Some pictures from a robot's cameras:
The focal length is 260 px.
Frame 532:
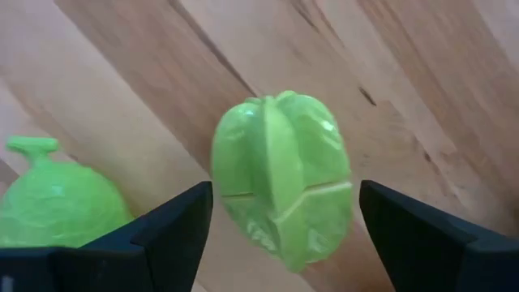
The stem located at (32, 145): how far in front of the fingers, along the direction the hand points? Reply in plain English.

0.3 in forward.

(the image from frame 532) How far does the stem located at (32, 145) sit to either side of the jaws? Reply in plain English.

Roughly 4.3 in left for the stem located at (32, 145).

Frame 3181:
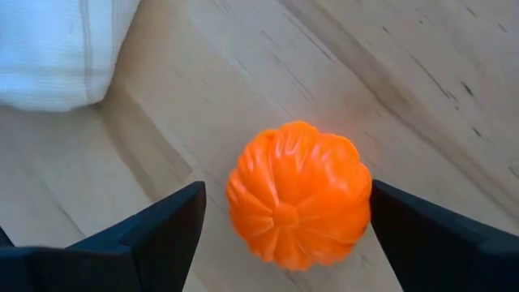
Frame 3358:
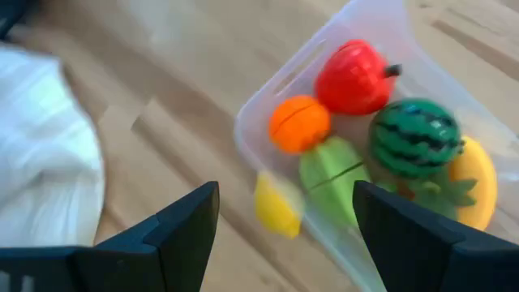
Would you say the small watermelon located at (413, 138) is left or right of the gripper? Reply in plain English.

I'd say right.

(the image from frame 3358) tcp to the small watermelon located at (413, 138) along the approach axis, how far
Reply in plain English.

It's 2.9 in.

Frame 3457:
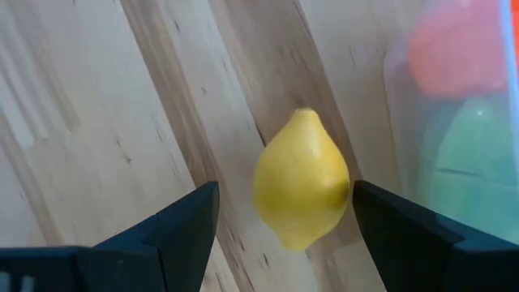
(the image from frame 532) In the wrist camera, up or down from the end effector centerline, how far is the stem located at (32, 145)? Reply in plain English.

Offset is 0.7 in up.

